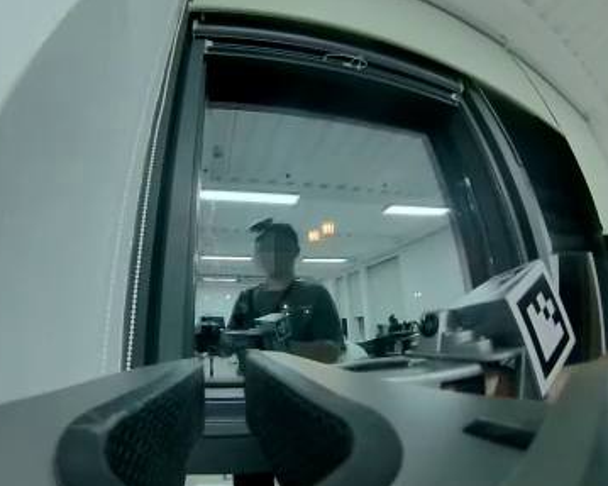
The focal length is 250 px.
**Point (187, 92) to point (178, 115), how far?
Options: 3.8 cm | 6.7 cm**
6.7 cm

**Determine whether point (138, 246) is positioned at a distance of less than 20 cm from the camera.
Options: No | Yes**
No

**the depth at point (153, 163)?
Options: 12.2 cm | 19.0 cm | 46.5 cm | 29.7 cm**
29.7 cm

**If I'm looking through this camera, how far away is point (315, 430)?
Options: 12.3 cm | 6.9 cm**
6.9 cm

